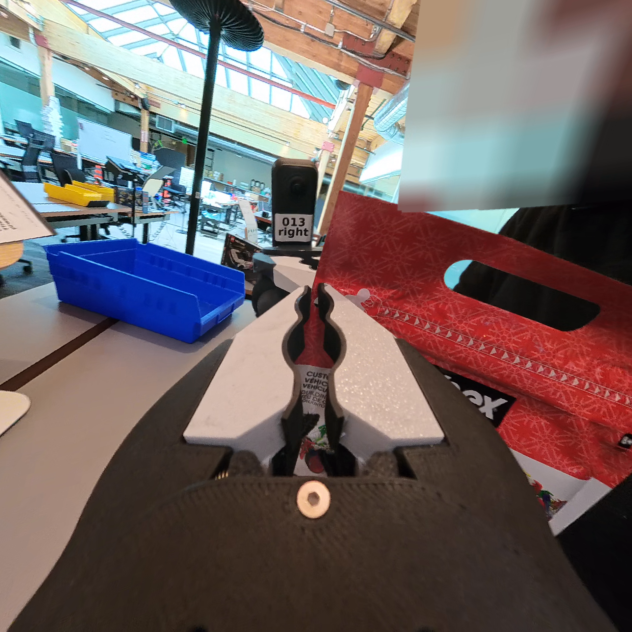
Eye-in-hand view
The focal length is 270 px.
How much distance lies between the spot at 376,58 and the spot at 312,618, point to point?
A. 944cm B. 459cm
B
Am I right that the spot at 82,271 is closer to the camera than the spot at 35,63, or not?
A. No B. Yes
B
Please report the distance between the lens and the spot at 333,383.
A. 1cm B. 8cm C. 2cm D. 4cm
B
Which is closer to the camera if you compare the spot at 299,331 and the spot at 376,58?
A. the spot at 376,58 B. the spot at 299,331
B
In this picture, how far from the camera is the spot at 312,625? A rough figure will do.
4cm.
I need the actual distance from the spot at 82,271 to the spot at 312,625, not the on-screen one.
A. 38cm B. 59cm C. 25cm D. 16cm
B
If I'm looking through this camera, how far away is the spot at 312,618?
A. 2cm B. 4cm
B
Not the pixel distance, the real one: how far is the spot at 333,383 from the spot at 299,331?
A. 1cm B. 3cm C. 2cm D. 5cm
B
